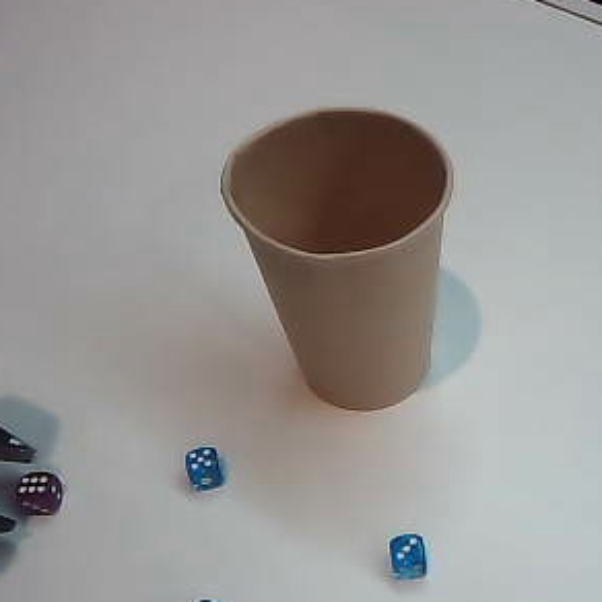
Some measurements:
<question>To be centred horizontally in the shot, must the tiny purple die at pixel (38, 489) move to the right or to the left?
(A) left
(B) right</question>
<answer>B</answer>
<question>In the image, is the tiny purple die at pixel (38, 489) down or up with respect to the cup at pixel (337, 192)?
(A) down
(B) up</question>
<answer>A</answer>
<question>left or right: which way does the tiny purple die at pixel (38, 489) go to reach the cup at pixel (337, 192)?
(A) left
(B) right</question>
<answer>B</answer>
